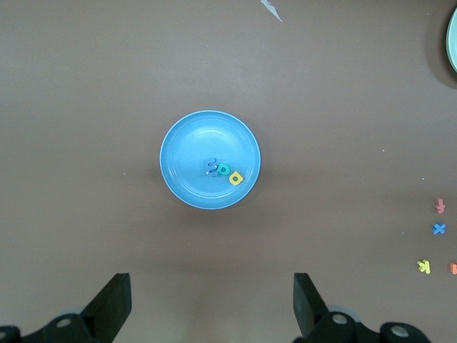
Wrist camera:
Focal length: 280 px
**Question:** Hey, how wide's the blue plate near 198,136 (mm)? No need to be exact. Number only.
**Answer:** 196

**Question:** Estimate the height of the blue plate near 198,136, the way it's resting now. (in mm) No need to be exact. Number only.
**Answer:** 19

